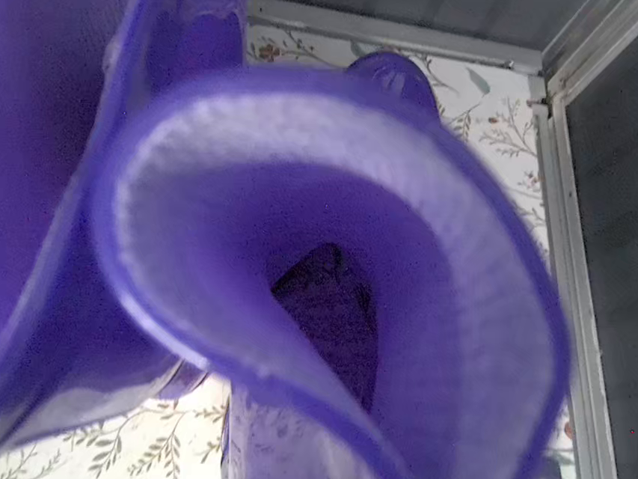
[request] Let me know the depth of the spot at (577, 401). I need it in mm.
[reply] 375 mm
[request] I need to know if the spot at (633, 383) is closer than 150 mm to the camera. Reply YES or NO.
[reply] NO
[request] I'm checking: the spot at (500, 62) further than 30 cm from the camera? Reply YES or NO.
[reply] YES
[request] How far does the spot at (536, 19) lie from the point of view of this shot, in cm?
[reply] 44.3 cm
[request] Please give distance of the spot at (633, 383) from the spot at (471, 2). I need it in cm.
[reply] 32.6 cm
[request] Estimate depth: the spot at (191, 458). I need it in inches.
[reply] 12.2 in
